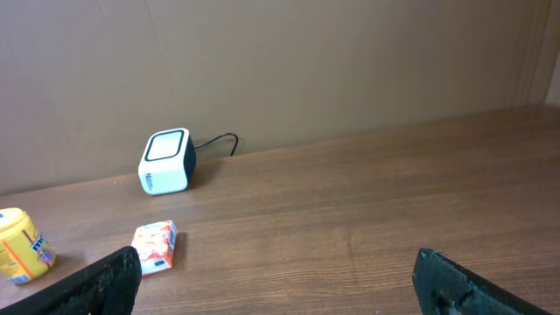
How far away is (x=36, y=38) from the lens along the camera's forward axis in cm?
55.4

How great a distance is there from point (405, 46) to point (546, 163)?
11.87 inches

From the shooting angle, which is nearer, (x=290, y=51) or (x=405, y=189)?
(x=405, y=189)

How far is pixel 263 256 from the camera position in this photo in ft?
1.154

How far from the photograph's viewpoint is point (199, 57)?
567 millimetres

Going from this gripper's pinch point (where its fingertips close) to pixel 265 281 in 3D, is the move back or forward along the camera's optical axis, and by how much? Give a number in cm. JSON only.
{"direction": "forward", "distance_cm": 22.2}

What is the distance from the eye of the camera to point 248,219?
0.425 meters

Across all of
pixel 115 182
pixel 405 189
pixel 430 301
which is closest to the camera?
pixel 430 301

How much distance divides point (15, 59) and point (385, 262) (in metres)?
0.769

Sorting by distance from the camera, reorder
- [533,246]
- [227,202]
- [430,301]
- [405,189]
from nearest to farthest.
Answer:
[430,301] → [533,246] → [405,189] → [227,202]

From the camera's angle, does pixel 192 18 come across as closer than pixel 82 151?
Yes

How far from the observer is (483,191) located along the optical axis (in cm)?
38.3

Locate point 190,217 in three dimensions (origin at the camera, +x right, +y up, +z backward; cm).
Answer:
(-14.0, -9.8, -45.7)

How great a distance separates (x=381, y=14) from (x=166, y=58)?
1.398 ft

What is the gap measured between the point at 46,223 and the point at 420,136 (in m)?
0.737

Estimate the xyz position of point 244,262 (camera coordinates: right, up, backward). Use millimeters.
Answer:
(-40, -131, -349)

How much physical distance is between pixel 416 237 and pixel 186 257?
0.950 feet

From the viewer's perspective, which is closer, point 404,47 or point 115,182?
point 404,47

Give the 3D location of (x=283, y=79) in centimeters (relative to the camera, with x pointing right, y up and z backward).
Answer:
(1.4, 15.9, -58.4)

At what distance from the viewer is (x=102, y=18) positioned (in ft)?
1.760

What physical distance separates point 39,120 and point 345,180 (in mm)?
674

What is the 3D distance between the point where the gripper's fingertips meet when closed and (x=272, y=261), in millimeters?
263

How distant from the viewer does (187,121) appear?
0.628m

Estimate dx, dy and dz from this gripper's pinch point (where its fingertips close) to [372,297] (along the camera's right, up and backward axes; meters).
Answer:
(0.093, -0.103, -0.181)

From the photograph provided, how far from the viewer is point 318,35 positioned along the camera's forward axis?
0.546m

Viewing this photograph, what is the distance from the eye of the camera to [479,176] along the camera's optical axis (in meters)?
0.414

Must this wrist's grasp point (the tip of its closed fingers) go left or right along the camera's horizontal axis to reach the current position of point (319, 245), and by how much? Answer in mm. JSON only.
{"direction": "right", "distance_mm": 53}
